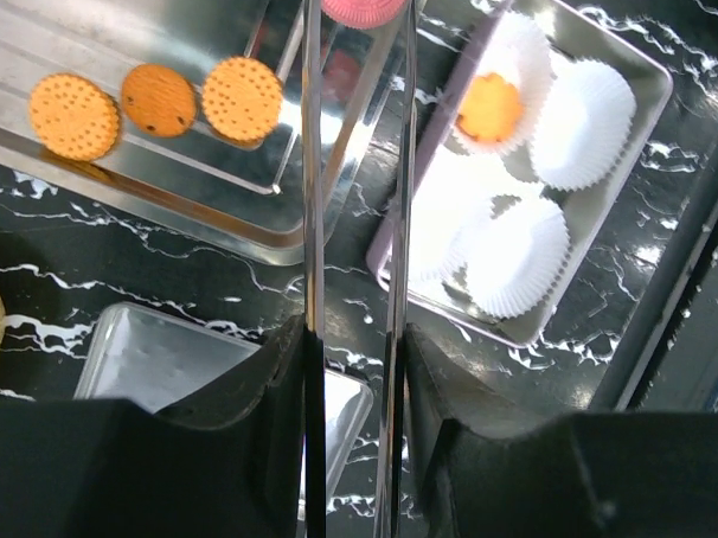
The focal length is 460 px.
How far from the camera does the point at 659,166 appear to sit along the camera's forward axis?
33.3cm

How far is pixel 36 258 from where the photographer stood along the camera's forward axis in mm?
299

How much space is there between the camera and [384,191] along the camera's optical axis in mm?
315

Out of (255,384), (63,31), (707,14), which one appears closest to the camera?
(255,384)

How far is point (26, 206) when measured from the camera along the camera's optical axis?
29.1 centimetres

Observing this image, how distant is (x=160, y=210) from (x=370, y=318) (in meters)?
0.157

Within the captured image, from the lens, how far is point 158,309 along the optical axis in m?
0.314

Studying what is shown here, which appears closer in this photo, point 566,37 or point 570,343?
point 566,37

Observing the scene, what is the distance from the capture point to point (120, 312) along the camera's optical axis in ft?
1.009

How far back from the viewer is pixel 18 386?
0.314 meters

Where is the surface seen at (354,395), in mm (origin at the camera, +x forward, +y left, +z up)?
(340, 3, -93)

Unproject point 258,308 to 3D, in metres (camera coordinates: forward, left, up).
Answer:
(0.321, 0.069, -0.028)

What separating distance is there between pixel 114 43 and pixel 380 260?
207mm

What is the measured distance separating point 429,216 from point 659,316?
221mm

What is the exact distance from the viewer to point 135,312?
0.309 meters

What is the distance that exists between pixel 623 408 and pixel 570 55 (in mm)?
280

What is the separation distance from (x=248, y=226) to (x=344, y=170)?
0.074 metres

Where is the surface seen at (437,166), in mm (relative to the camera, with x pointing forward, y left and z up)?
(286, -49, 64)

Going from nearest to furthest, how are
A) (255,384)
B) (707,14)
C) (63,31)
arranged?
(255,384), (63,31), (707,14)

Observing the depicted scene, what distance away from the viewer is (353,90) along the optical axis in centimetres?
29.8

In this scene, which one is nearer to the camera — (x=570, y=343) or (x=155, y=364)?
(x=155, y=364)

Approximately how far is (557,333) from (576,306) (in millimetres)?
25
